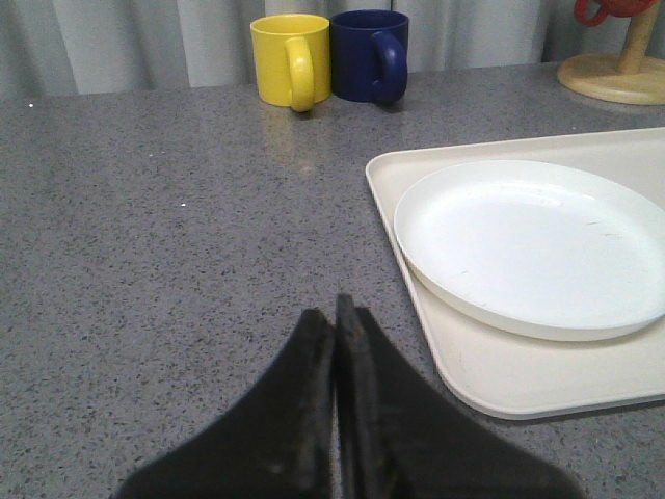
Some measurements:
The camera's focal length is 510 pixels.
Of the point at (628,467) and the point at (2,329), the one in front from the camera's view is the point at (628,467).
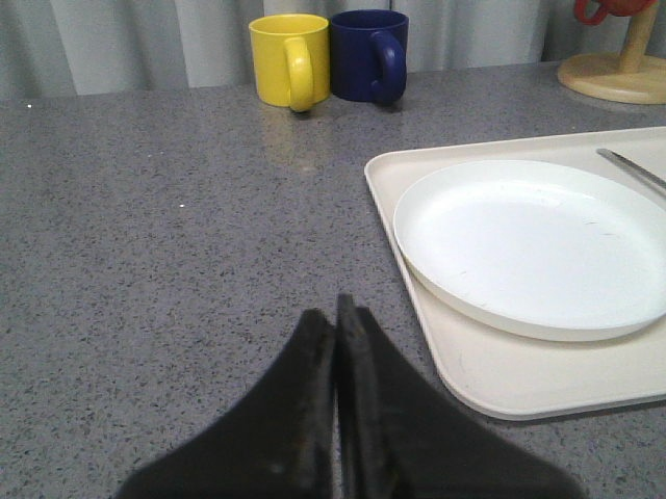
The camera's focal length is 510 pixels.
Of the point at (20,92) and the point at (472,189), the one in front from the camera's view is the point at (472,189).
